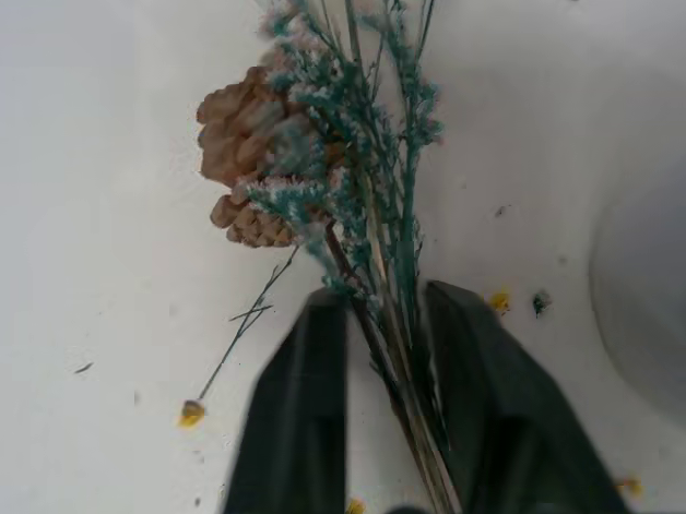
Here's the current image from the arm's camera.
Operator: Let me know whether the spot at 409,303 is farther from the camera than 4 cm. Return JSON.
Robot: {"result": true}
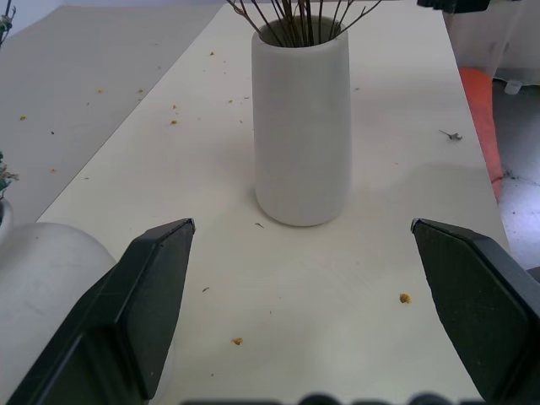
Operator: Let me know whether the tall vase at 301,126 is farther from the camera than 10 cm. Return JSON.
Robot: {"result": true}
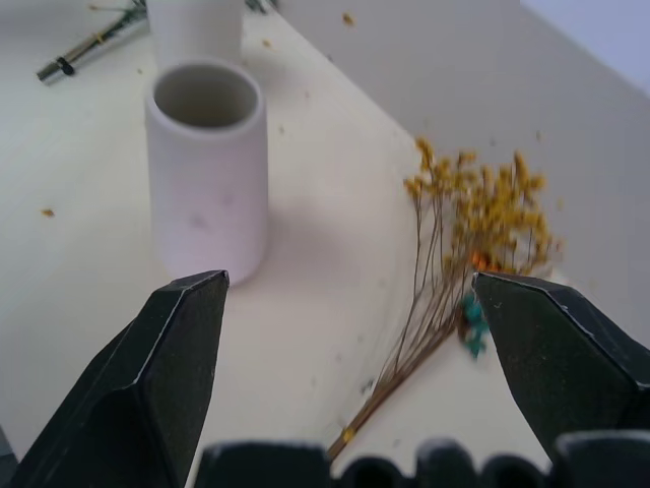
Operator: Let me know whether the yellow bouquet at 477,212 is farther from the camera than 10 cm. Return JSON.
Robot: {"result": true}
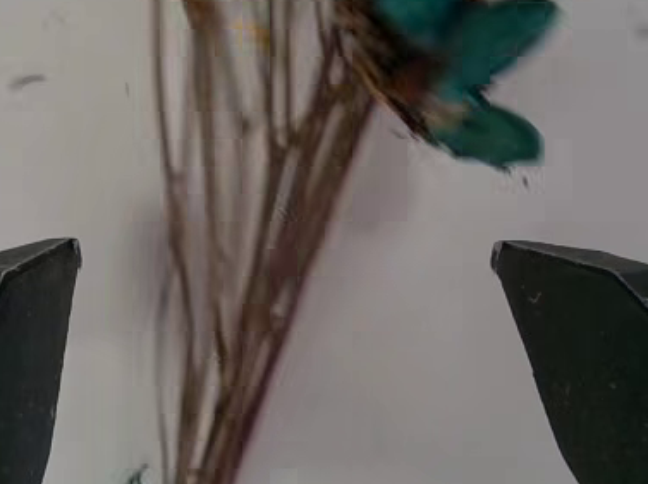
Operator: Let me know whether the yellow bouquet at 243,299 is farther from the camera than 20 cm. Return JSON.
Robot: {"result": false}
